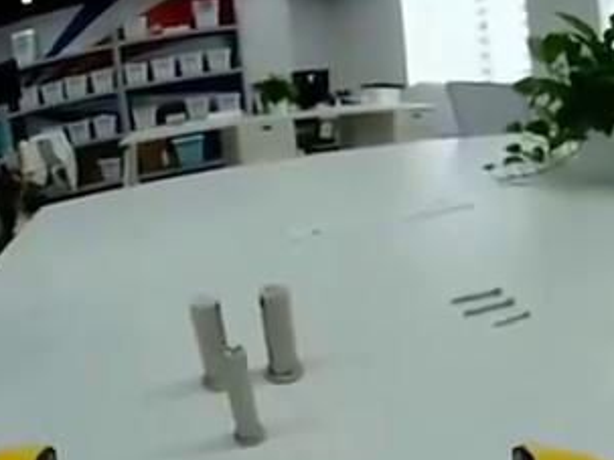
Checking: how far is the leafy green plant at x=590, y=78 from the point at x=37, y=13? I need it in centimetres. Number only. 603
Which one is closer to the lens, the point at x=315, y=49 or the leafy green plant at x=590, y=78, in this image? leafy green plant at x=590, y=78
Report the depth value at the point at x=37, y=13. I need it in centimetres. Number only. 432
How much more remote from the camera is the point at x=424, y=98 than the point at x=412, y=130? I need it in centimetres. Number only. 78
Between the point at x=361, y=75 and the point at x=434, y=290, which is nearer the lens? point at x=434, y=290
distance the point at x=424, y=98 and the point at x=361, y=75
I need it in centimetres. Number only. 145
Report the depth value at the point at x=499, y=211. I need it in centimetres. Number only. 59
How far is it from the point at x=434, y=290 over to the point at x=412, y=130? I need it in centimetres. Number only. 316
